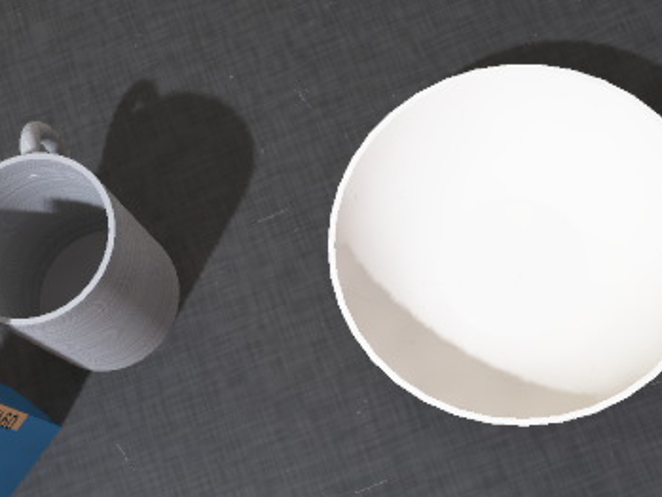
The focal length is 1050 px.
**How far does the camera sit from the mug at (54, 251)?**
59.3 centimeters

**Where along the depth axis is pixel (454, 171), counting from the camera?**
57.4 centimeters

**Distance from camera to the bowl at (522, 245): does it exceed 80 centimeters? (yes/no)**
No

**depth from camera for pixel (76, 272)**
59.5 centimeters

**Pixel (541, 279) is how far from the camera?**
55.9 centimeters

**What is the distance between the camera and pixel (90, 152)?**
62.1 centimeters

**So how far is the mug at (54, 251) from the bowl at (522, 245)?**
26.0 centimeters

